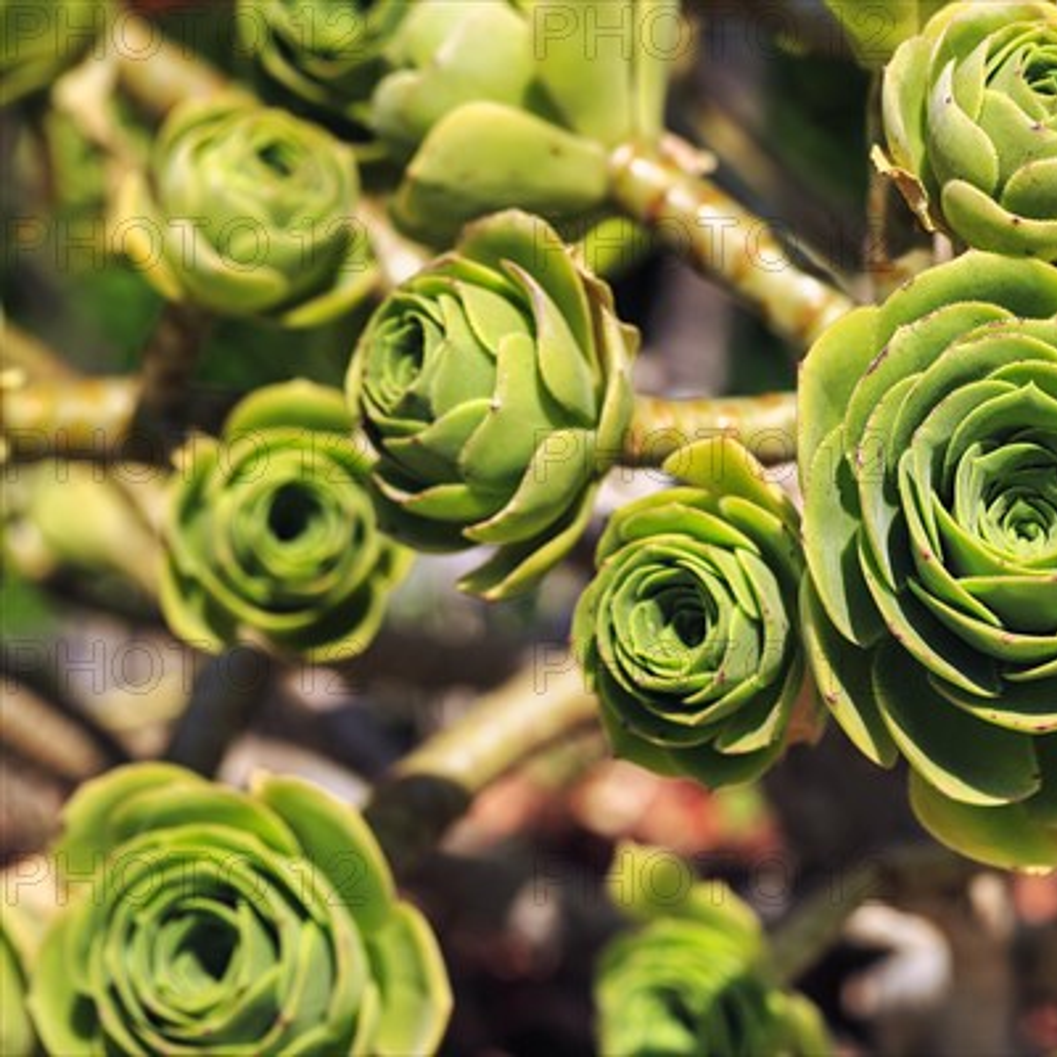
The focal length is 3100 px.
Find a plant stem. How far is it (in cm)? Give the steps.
Pixel: (725, 241)
Edges: (614, 154), (828, 326)
Span in the image = sqrt((828 - 614)**2 + (326 - 154)**2) = 275 px
Real span ~ 5.7 cm
Distance from the camera = focal length * real span / span in the image = 3100 * 5.7 / 275 = 64.3 cm
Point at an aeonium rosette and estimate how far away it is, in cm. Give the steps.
Pixel: (1021, 545)
Edges: (1005, 260), (1037, 862)
Span in the image = sqrt((1037 - 1005)**2 + (862 - 260)**2) = 603 px
Real span ~ 10.7 cm
Distance from the camera = focal length * real span / span in the image = 3100 * 10.7 / 603 = 55.0 cm
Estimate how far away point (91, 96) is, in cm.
81.2
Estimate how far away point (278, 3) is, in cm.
67.2
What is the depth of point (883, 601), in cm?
54.4
